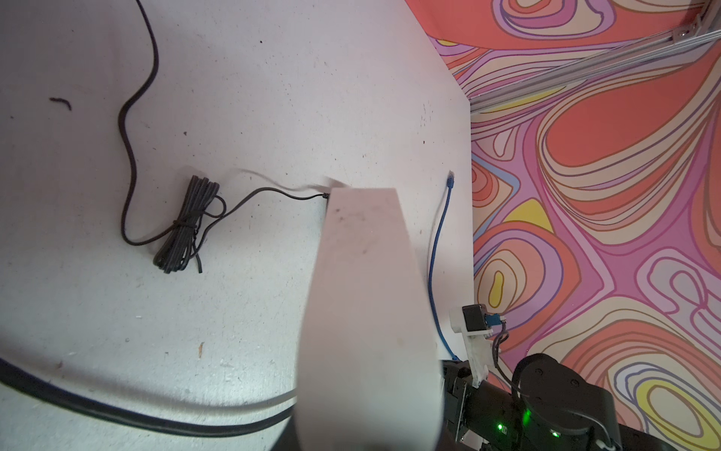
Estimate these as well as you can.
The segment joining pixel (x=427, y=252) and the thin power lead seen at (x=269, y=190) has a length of 0.331 m.
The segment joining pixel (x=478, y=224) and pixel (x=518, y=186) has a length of 0.141 m.
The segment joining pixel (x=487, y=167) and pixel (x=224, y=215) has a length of 0.757 m.
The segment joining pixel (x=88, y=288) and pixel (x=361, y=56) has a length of 0.353 m.
